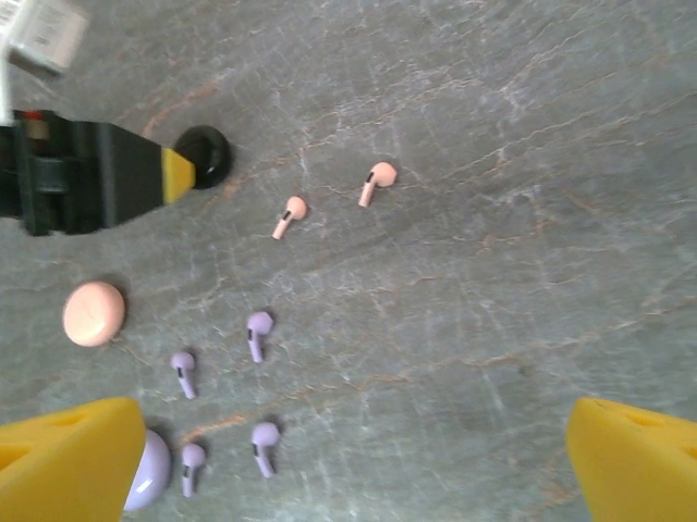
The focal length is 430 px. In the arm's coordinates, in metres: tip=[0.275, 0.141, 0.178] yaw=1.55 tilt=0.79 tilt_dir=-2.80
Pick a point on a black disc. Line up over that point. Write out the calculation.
Black disc: at (204, 146)
Where the gripper would land: (452, 390)
Offset right in the image ≈ -0.168 m
Offset up in the image ≈ 0.175 m
Image right, in the arm's axes = (cos(yaw), sin(yaw)) = (cos(1.55), sin(1.55)) = (0.021, 1.000)
Image up, in the arm's axes = (-sin(yaw), cos(yaw)) = (-1.000, 0.021)
Move = offset right · image right + offset up · image up = -0.168 · (0.021, 1.000) + 0.175 · (-1.000, 0.021) = (-0.179, -0.164) m
Goal = tip + move = (0.275, 0.141) + (-0.179, -0.164) = (0.096, -0.023) m
Length of the move = √((-0.179)² + (-0.164)²) = 0.243 m
Lined up already (within 0.02 m)? 0.243 ≥ 0.02, so no
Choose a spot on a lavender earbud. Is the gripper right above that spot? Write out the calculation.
Lavender earbud: at (265, 434)
Where the gripper would land: (452, 390)
Offset right in the image ≈ -0.112 m
Offset up in the image ≈ -0.027 m
Image right, in the arm's axes = (cos(yaw), sin(yaw)) = (cos(1.55), sin(1.55)) = (0.021, 1.000)
Image up, in the arm's axes = (-sin(yaw), cos(yaw)) = (-1.000, 0.021)
Move = offset right · image right + offset up · image up = -0.112 · (0.021, 1.000) + (-0.027) · (-1.000, 0.021) = (0.025, -0.113) m
Goal = tip + move = (0.275, 0.141) + (0.025, -0.113) = (0.300, 0.028) m
Length of the move = √(0.025² + (-0.113)²) = 0.116 m
Lined up (within 0.02 m)? 0.116 ≥ 0.02, so no
